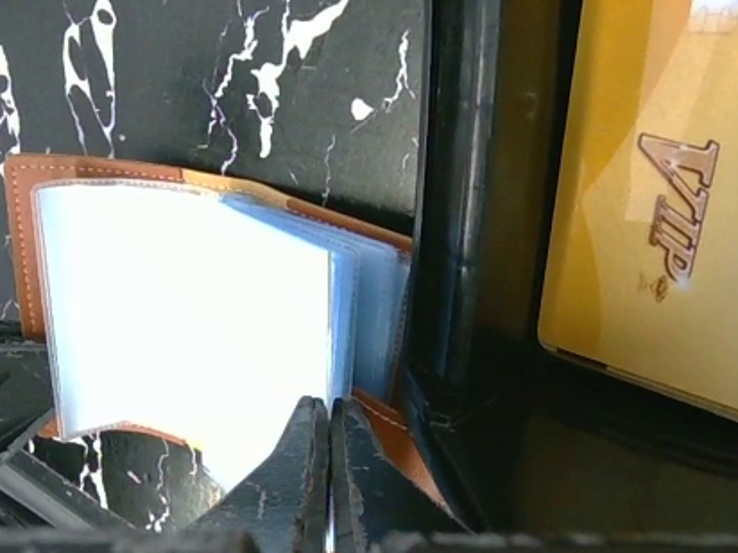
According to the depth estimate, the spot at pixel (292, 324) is 18.4 cm from the camera.
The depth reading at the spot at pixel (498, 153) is 13.7 cm.
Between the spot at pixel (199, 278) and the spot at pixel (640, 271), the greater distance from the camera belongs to the spot at pixel (199, 278).
